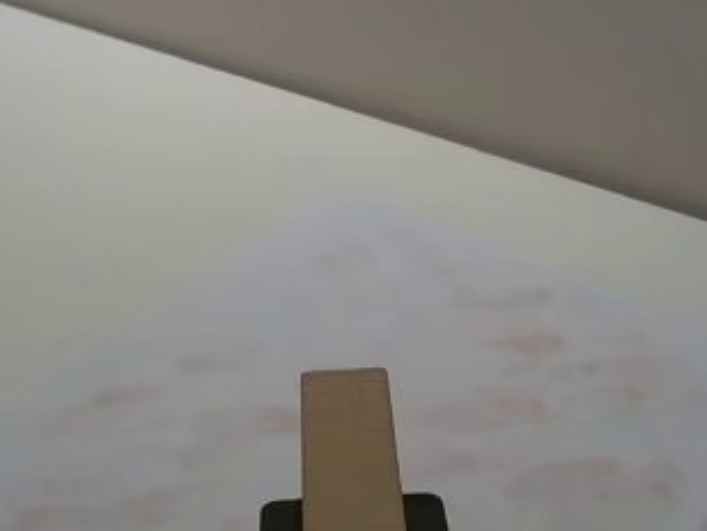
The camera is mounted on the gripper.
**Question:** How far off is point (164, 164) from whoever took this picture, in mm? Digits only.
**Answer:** 445

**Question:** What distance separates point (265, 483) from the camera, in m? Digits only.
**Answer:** 0.280

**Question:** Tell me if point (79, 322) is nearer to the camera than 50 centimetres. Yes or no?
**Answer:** yes

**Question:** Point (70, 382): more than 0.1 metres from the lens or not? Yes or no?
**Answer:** yes

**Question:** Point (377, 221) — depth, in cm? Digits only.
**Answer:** 41.5

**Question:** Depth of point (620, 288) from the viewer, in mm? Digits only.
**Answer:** 387

